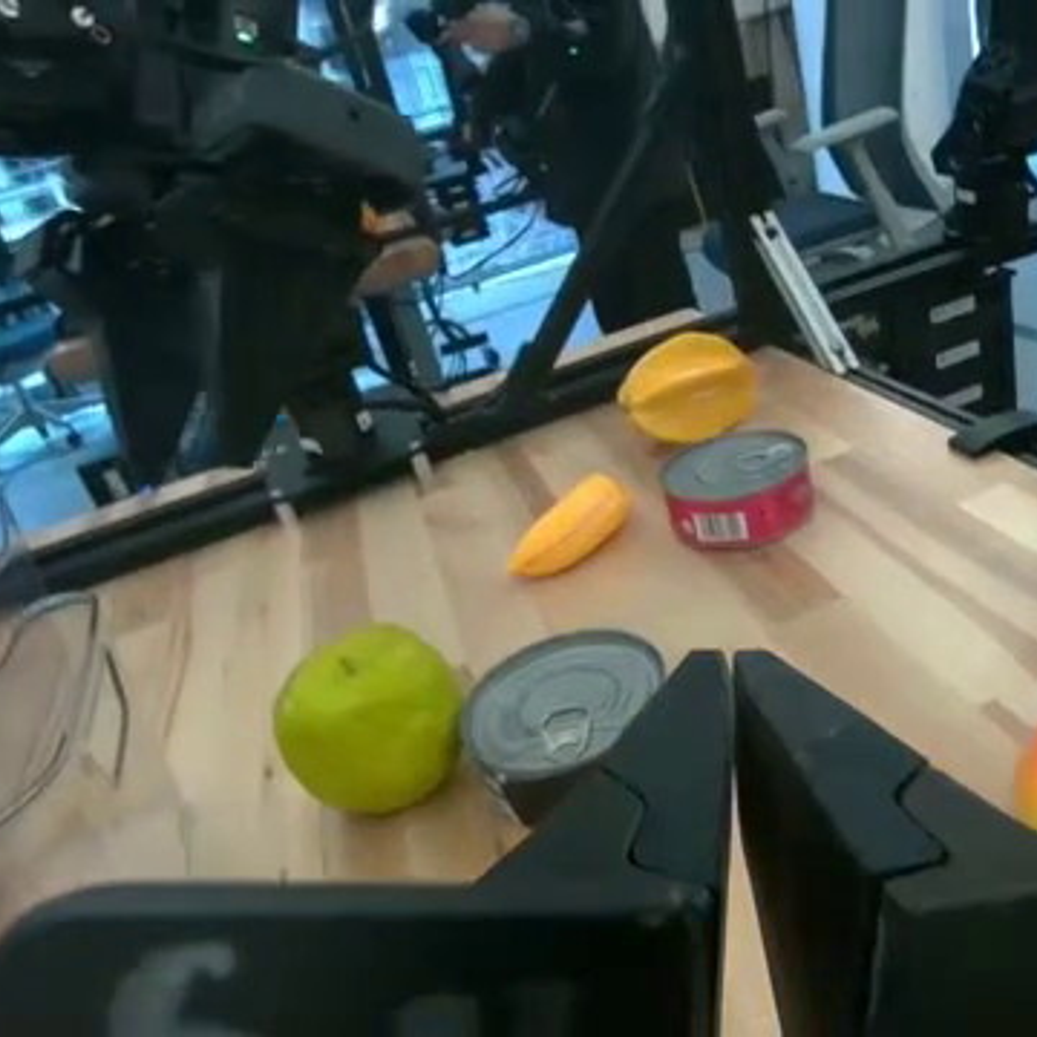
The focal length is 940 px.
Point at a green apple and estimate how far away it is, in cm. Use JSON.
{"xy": [367, 707], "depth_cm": 35.8}
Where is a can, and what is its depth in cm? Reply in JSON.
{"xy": [738, 479], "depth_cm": 50.8}
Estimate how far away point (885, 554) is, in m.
0.466
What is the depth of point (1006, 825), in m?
0.065
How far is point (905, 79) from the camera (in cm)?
222.7
